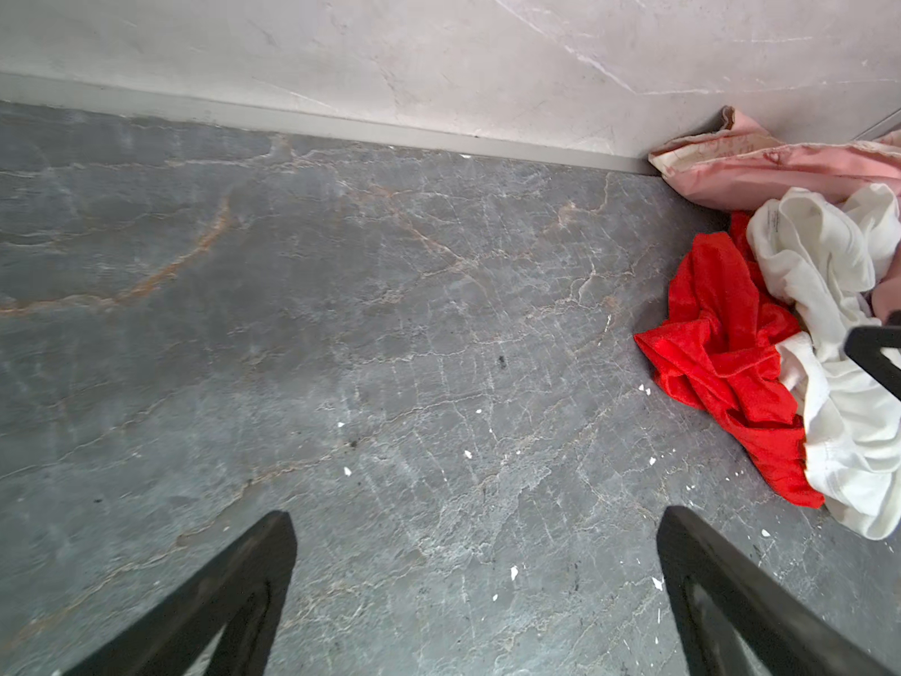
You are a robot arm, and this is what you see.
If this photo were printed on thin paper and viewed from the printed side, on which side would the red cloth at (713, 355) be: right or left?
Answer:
right
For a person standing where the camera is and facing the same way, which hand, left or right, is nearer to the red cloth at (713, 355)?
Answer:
right
